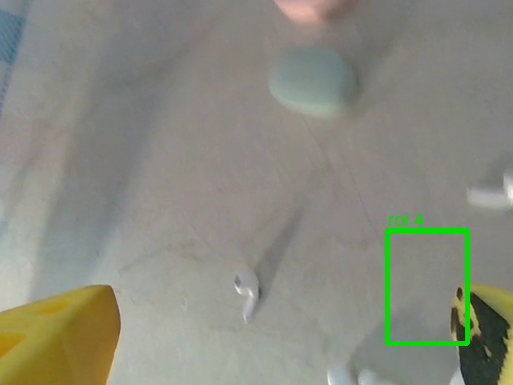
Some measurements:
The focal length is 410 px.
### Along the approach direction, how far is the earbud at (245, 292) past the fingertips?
14 centimeters

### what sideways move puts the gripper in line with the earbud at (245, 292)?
Left: 2 centimeters

